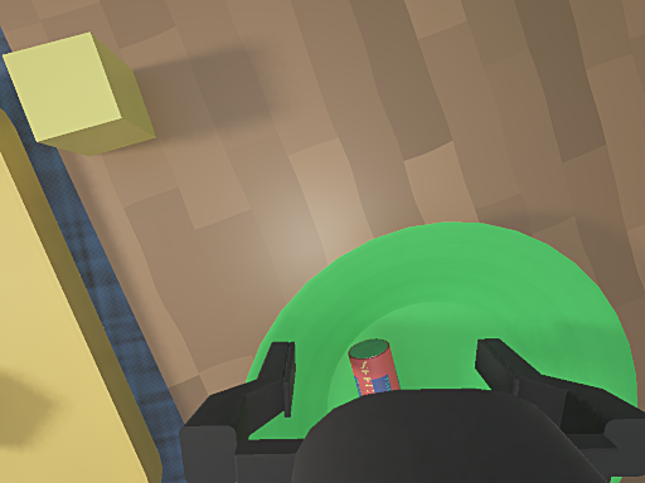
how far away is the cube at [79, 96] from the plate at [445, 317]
19.1 cm.
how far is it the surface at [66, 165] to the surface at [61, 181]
0.8 cm.
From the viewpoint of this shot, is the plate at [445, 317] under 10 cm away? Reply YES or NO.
NO.
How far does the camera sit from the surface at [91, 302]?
16.2 cm.
